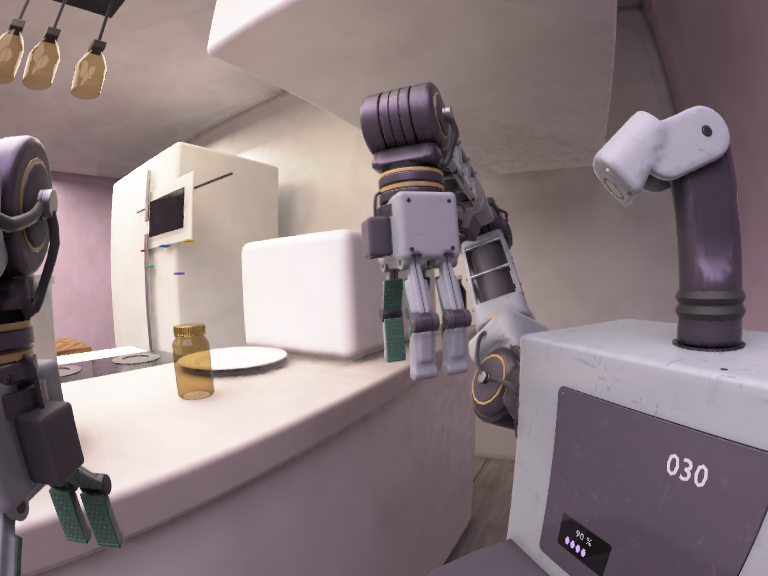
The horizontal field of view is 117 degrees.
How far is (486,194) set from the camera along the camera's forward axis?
2.047 m

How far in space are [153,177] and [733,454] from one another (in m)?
2.573

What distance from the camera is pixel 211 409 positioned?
53.9 cm

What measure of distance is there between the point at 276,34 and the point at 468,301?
176.9 centimetres

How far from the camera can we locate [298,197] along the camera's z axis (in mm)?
2729

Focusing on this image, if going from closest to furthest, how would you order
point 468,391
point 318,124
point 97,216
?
1. point 468,391
2. point 318,124
3. point 97,216

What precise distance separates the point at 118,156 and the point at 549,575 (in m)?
5.043

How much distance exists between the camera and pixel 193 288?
6.380 ft

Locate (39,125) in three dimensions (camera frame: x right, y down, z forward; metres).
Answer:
(-3.267, -1.541, 2.260)

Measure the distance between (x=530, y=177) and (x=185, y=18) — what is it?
88.34 inches

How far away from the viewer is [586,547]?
243mm

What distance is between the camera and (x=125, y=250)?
2.197 meters

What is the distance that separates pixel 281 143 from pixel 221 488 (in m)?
2.876

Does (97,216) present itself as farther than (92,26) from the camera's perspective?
Yes

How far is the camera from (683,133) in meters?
0.204

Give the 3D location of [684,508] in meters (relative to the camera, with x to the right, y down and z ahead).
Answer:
(0.198, 0.145, 0.161)

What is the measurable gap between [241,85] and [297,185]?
0.995m

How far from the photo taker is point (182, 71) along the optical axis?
2192 millimetres

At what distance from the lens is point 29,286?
5.15 inches

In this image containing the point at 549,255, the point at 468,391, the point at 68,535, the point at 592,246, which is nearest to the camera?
the point at 68,535

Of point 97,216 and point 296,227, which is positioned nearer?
point 296,227

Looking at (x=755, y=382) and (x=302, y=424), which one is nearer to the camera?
(x=755, y=382)

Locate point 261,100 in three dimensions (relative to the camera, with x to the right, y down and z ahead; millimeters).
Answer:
(-1071, -1640, 2895)
